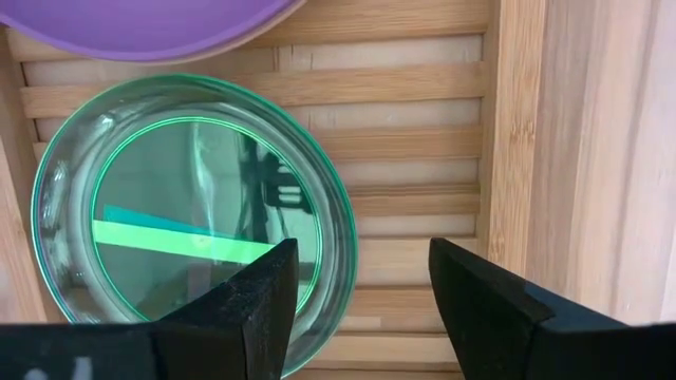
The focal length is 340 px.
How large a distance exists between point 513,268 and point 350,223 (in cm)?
7.6

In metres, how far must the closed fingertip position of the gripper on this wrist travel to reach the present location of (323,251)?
0.060

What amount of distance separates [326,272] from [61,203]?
0.136 meters

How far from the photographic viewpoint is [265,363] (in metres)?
0.072

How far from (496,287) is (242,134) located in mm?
124

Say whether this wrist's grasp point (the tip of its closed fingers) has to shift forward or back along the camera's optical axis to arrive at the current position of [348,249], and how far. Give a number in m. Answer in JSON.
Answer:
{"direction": "forward", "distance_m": 0.054}

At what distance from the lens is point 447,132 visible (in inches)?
6.17

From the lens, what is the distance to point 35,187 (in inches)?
6.55

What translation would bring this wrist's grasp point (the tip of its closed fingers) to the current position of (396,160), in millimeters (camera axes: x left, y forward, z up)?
(-18, 53, 33)

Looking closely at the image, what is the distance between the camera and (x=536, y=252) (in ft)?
0.551

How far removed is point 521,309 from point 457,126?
108mm

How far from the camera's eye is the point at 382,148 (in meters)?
0.161

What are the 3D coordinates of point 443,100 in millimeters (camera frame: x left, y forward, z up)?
(-48, 154, 41)

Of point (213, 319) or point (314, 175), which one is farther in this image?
point (314, 175)

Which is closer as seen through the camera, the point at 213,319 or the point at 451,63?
the point at 213,319

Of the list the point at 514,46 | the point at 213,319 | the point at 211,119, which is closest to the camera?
the point at 213,319

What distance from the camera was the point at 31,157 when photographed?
0.170m

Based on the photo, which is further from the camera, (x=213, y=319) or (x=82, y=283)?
(x=82, y=283)

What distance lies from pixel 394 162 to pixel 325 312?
82 mm

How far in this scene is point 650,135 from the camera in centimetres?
15.3

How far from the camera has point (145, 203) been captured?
0.171 m

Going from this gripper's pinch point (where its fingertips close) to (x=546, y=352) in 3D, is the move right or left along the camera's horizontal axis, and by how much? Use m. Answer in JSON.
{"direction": "right", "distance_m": 0.025}

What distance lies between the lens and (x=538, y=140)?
6.20 inches

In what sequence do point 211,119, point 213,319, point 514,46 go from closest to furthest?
point 213,319 → point 514,46 → point 211,119

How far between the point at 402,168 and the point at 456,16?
0.227ft

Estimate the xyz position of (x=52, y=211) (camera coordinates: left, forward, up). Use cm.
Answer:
(14.1, 17.0, -1.0)

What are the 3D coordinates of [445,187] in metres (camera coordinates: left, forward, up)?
(-0.052, 0.162, 0.002)
